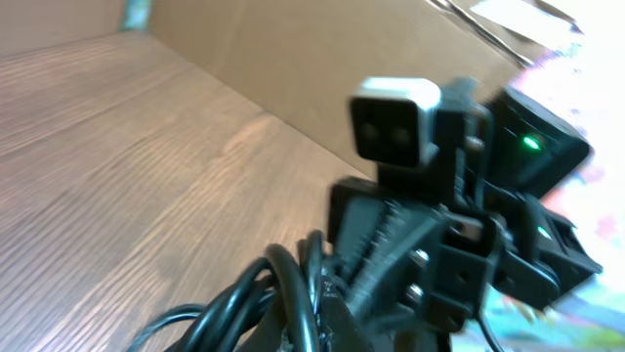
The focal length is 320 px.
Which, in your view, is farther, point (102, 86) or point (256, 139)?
point (256, 139)

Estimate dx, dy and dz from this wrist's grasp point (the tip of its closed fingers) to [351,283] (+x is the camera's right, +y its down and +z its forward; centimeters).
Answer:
(1.7, 1.2, 4.1)

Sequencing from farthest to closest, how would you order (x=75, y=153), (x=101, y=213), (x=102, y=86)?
(x=102, y=86), (x=75, y=153), (x=101, y=213)

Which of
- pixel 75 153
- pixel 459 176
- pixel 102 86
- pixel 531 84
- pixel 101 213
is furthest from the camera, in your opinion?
pixel 531 84

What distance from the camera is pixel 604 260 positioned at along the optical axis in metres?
0.242

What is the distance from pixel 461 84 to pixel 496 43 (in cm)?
62.0

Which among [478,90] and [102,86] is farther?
[478,90]

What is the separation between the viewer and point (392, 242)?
0.148 m

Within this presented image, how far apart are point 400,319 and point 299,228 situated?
46.8 cm

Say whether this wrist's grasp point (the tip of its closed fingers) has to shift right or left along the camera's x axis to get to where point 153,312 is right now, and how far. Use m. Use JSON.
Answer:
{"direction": "left", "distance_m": 0.195}

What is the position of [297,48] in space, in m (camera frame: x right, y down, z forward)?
(-0.038, -0.303, 0.750)

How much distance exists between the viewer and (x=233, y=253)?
50.2 centimetres

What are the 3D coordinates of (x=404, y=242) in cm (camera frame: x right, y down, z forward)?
(4.2, 3.1, 14.7)

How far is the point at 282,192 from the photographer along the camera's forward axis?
663 millimetres

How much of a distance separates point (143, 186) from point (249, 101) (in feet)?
1.365

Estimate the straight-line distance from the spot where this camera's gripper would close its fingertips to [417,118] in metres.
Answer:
0.094

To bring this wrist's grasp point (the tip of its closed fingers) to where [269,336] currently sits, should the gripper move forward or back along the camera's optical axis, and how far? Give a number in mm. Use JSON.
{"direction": "back", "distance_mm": 37}

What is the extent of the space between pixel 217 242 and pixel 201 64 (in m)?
0.533

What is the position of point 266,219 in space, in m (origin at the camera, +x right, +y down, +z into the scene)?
(-0.088, 0.079, 0.589)

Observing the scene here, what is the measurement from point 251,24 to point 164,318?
64.5 centimetres

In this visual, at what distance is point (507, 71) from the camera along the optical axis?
2.196ft

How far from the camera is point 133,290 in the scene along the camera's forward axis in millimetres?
392

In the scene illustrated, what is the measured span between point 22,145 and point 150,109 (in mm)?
222

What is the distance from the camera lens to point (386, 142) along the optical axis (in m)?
0.165

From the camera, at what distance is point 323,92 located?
793 mm

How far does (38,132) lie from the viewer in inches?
18.46

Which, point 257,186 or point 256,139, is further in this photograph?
point 256,139
